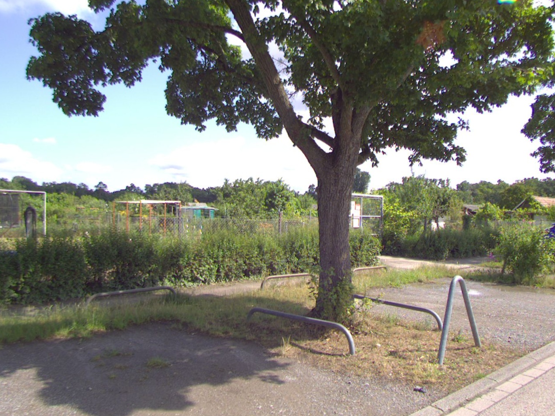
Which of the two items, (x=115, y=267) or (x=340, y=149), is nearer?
(x=340, y=149)

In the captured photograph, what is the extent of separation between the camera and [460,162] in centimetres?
602

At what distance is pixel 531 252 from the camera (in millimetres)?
11066

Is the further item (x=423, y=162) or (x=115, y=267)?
(x=115, y=267)

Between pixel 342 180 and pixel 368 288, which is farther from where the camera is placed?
pixel 368 288

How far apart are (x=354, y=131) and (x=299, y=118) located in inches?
28.0

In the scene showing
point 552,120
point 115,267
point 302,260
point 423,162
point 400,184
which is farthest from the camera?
point 400,184

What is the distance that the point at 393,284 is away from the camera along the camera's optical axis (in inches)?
392

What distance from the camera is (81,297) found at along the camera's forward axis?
26.4 ft

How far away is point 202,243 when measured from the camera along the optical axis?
33.3 feet

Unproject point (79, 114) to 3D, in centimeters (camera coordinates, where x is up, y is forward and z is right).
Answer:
(134, 647, -294)

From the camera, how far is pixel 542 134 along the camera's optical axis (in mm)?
21157

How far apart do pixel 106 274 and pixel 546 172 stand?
63.8 feet

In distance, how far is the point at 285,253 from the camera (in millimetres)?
11584

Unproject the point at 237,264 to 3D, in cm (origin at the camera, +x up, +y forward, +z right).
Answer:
(-130, 1051, -97)

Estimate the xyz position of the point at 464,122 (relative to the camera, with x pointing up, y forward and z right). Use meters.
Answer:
(1.25, 6.74, 2.85)

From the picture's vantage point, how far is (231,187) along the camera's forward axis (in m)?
54.9

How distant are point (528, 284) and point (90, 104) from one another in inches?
403

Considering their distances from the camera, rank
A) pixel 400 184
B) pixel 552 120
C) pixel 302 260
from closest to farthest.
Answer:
pixel 302 260 < pixel 552 120 < pixel 400 184

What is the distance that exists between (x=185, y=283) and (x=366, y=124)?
564cm

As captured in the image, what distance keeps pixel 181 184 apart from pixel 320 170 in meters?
38.0

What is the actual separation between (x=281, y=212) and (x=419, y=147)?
261 inches

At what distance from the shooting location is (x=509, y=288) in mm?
11072
